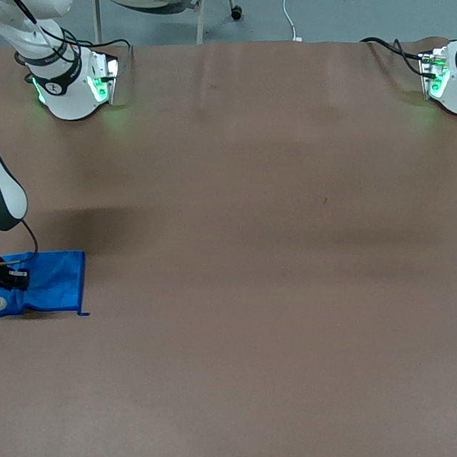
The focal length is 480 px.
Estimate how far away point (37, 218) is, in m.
1.204
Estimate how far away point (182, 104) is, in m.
1.315
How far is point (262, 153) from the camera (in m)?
1.247
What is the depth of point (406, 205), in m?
1.194
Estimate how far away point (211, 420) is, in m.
1.024
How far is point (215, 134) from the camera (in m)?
1.280
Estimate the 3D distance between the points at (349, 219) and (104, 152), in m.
0.668
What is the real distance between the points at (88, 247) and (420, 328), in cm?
81.6
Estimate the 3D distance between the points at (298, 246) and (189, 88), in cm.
56.4
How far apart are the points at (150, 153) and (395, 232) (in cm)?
66.8
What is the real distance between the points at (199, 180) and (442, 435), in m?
0.820
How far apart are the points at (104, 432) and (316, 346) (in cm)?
49.7
